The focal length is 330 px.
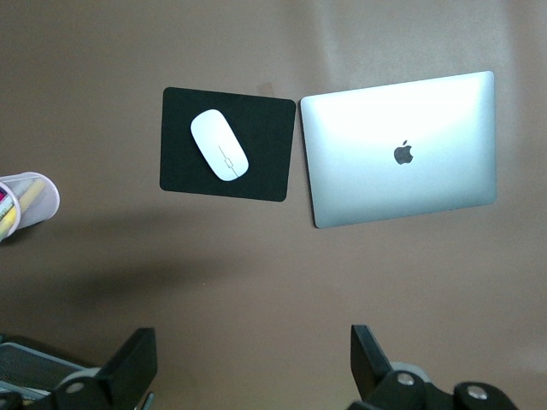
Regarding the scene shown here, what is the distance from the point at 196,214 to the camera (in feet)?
1.790

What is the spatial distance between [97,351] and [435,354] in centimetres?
61.4

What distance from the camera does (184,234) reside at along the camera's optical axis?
55.1 centimetres

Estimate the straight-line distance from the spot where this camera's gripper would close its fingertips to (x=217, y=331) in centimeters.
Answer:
46.1

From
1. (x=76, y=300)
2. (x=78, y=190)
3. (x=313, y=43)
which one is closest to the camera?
(x=313, y=43)

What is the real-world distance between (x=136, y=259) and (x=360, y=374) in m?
0.506

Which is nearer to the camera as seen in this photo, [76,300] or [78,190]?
[78,190]

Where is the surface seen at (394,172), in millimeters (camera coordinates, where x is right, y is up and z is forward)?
(190, 58, 532)

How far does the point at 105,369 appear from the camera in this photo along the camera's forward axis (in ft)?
0.381

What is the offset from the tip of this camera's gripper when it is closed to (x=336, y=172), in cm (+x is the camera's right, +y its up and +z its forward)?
(10.6, 12.1, 36.6)

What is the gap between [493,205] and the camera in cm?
55.1

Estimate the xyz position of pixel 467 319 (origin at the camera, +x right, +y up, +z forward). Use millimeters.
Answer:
(344, -200, 592)

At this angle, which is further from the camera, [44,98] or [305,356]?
[305,356]

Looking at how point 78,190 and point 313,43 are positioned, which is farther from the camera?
point 78,190

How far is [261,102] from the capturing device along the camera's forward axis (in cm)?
51.2

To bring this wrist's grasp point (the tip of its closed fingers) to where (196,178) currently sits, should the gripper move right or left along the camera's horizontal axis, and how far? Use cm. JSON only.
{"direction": "left", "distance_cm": 11.8}

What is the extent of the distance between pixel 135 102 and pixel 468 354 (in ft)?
2.376

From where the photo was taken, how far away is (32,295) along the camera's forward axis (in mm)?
568

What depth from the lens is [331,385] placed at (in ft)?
2.010

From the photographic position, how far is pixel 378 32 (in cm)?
49.6

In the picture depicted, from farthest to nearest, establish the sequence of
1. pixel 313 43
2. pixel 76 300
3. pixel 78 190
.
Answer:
pixel 76 300, pixel 78 190, pixel 313 43

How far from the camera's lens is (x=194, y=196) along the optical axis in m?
0.540

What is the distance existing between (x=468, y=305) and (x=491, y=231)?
13.7cm

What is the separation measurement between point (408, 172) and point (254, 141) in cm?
25.3

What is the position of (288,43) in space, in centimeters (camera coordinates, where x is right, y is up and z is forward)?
(1.9, 25.0, 49.7)

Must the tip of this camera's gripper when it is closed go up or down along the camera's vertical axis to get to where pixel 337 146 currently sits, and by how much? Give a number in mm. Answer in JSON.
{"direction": "up", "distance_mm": 160}

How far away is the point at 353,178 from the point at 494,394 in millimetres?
455
